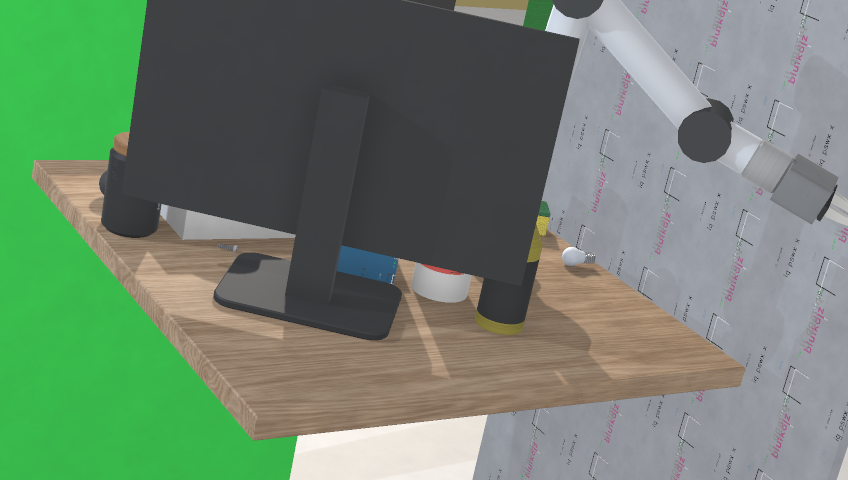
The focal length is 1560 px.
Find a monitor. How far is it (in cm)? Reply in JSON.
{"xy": [348, 141], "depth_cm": 185.1}
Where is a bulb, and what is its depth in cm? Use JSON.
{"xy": [577, 256], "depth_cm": 223.3}
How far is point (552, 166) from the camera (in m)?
2.72
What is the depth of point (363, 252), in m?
2.03
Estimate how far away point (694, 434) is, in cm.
243.8
